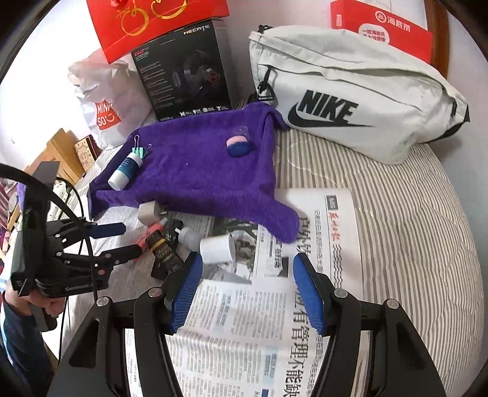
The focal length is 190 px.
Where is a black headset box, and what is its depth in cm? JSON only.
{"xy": [185, 69], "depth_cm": 30.9}
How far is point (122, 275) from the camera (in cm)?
20.2
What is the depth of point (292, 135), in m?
0.310
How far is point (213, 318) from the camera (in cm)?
15.9
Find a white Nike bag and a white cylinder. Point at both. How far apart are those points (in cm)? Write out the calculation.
White Nike bag: pixel (351, 90), depth ≈ 19.6 cm
White cylinder: pixel (219, 248), depth ≈ 18.0 cm
Offset across the image ≈ 26.8 cm
Depth offset = 19.6 - 18.0 = 1.6 cm
Total distance = sqrt(offset across the image^2 + depth offset^2) = sqrt(26.8^2 + 1.6^2) = 26.8 cm
